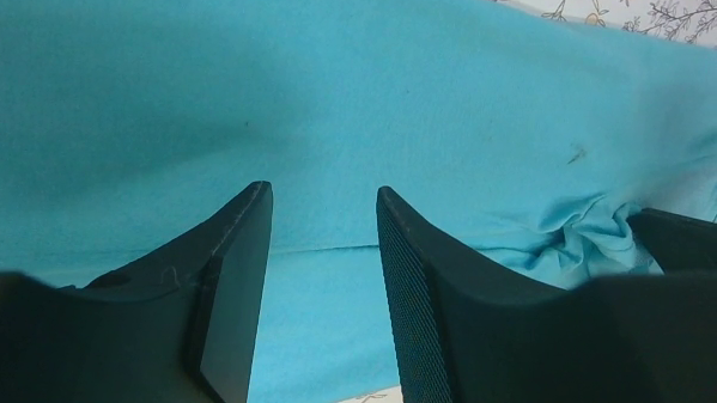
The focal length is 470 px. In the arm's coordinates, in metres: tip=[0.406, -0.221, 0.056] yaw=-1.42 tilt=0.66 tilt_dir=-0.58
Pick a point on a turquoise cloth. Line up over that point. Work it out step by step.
Turquoise cloth: at (155, 60)
Spot straight below the gripper: (276, 149)
Offset right in the picture ≈ -0.040 m
Offset up in the picture ≈ 0.039 m
Picture right, in the arm's axes = (cos(yaw), sin(yaw)) = (cos(-1.42), sin(-1.42)) = (0.150, -0.989)
Picture up, in the arm's axes = (-sin(yaw), cos(yaw)) = (0.989, 0.150)
Move = offset right · picture right + offset up · picture up = -0.040 · (0.150, -0.989) + 0.039 · (0.989, 0.150) = (0.033, 0.045) m
Goal = tip + move = (0.406, -0.221) + (0.033, 0.045) = (0.439, -0.176) m
Length of the move = √(0.033² + 0.045²) = 0.056 m
Lined up to begin with (within 0.02 m)? 0.056 ≥ 0.02, so no
